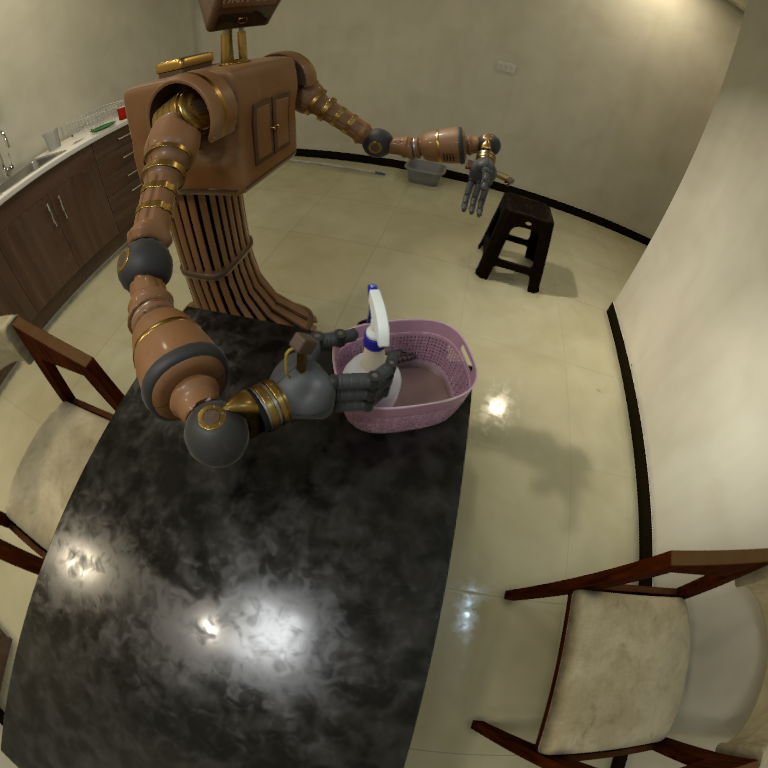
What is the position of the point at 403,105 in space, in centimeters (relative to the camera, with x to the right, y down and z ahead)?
(17.3, -246.6, 261.4)

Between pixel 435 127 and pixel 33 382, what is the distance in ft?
11.774

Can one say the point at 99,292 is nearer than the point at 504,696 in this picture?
No

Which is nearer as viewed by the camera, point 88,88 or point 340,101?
point 88,88

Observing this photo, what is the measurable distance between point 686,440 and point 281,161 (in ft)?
5.751

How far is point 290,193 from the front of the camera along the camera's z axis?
2657 mm

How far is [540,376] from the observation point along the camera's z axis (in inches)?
67.73

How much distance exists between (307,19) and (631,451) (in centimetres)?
400.9

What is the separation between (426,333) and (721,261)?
4.728ft

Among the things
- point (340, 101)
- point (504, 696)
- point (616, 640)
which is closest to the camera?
point (616, 640)

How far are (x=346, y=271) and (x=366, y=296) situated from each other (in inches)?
9.83

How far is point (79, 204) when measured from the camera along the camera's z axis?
1.570 m

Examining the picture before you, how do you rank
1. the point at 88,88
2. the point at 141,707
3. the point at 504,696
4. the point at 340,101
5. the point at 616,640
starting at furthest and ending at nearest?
the point at 340,101
the point at 88,88
the point at 504,696
the point at 616,640
the point at 141,707

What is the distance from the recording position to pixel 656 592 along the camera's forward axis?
0.752 metres

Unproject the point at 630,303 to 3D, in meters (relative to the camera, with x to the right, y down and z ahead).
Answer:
(1.465, -0.479, 1.818)

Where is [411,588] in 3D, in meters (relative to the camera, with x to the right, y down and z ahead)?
(0.040, 0.294, 0.474)

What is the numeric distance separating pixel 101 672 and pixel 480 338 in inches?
74.76

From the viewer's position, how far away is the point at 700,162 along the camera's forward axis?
3.611ft

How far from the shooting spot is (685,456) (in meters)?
1.111

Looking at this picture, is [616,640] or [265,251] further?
[265,251]

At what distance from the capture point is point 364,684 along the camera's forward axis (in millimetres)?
384

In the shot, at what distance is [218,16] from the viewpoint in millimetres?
442

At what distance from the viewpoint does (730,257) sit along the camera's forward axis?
0.957 meters
